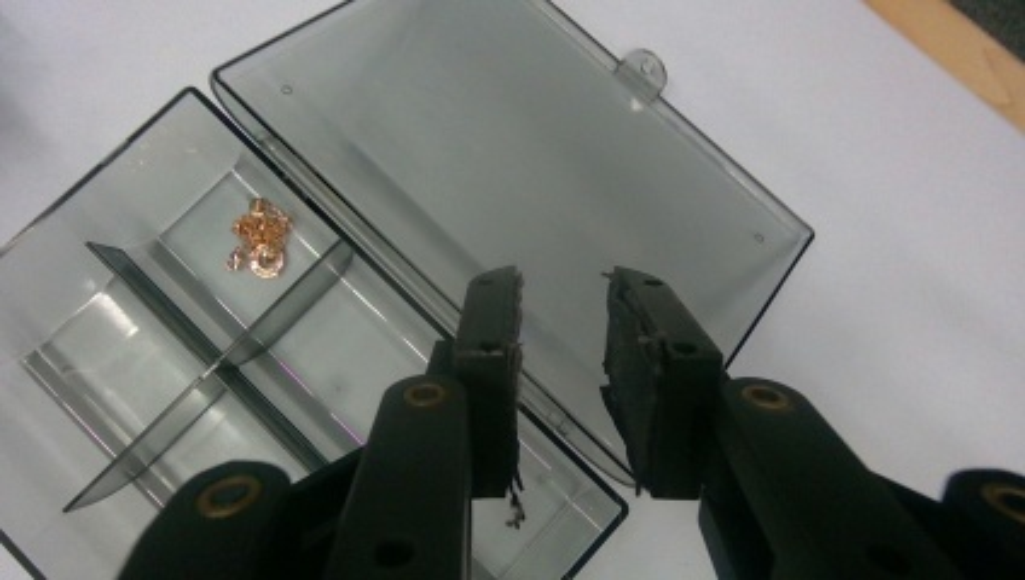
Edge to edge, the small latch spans 0.021 m.
